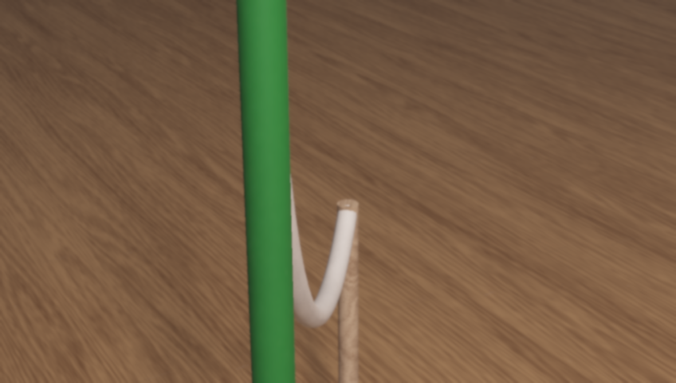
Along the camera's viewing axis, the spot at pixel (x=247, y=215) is 18.2 inches out.
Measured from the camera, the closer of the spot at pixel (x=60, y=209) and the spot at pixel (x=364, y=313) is the spot at pixel (x=364, y=313).
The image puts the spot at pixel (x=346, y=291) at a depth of 28.9 inches.
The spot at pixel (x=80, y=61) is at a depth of 65.3 inches.
